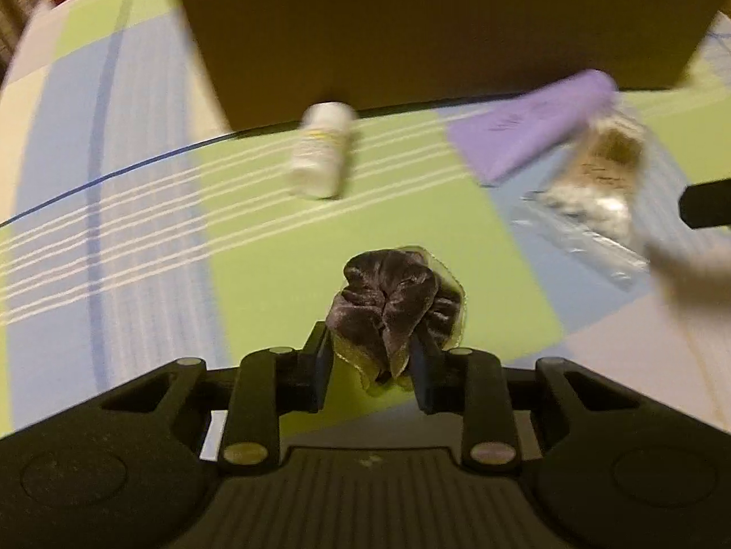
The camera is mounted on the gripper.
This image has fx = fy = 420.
Q: To grasp the small white pill bottle, what opening width is needed? Measure in cm.
A: ~3 cm
Q: Which one is more distant from the lens: the brown cardboard box located at x=379, y=13 or the purple packet?
A: The purple packet
Q: how far the purple packet located at x=496, y=141 from the brown cardboard box located at x=379, y=13
Measure in cm.
A: ~10 cm
Q: Measure the straight-line distance from the small white pill bottle located at x=322, y=136 to the dark brown velvet scrunchie located at x=392, y=293. Measure in cm.
A: ~10 cm
